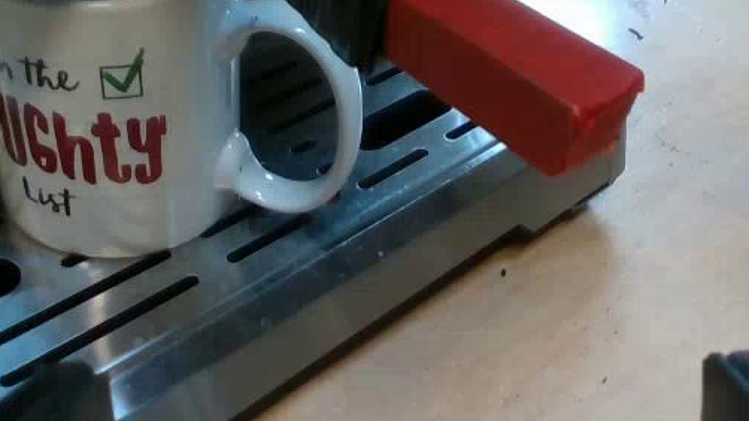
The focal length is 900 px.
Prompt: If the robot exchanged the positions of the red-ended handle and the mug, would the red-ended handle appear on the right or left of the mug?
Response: Left.

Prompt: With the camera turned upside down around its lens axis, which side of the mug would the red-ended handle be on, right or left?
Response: Left.

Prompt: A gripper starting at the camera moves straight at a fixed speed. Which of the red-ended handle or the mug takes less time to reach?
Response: The red-ended handle.

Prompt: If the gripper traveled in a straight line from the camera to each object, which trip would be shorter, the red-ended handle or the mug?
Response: The red-ended handle.

